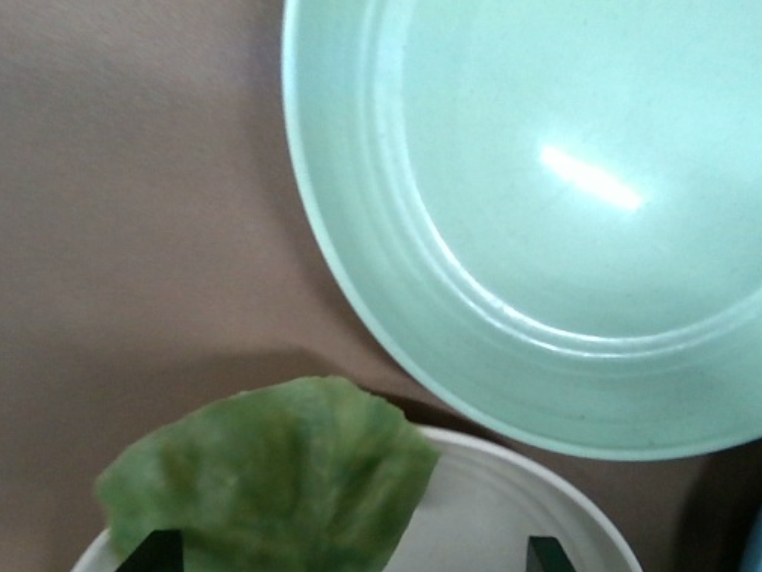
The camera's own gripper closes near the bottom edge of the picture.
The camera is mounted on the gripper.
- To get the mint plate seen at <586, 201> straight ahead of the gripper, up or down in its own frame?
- Go up.
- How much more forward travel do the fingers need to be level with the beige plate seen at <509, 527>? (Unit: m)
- 0.029 m ahead.
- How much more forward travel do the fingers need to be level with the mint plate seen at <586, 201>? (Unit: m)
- 0.011 m ahead.
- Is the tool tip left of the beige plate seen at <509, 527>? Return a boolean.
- True
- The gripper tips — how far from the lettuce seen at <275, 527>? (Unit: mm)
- About 29 mm straight-line.
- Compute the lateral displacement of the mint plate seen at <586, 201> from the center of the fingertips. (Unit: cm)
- 6.5 cm right, more or less.
